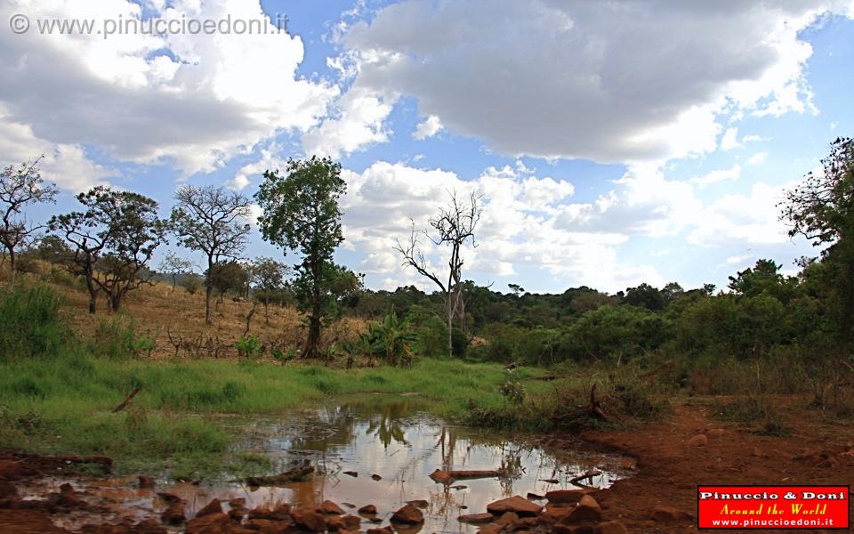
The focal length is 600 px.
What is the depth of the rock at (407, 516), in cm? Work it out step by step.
Opposite edges: (390, 517), (424, 520)
Real span ≈ 31.9 cm
Apparent span = √((424 − 390)² + (520 − 517)²) = 34 px
Distance from the camera = focal length × real span ÷ apparent span = 600 × 31.9 ÷ 34 = 562.9 cm
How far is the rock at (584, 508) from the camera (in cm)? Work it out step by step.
Opposite edges: (560, 520), (601, 520)
Real span ≈ 35.5 cm
Apparent span = 601 − 560 = 41 px
Distance from the camera = focal length × real span ÷ apparent span = 600 × 35.5 ÷ 41 = 519.5 cm
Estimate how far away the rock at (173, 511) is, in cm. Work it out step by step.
Opposite edges: (160, 515), (185, 515)
Real span ≈ 21.4 cm
Apparent span = 185 − 160 = 25 px
Distance from the camera = focal length × real span ÷ apparent span = 600 × 21.4 ÷ 25 = 513.6 cm
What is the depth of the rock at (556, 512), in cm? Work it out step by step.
Opposite edges: (544, 509), (572, 509)
Real span ≈ 27.2 cm
Apparent span = 572 − 544 = 28 px
Distance from the camera = focal length × real span ÷ apparent span = 600 × 27.2 ÷ 28 = 582.9 cm
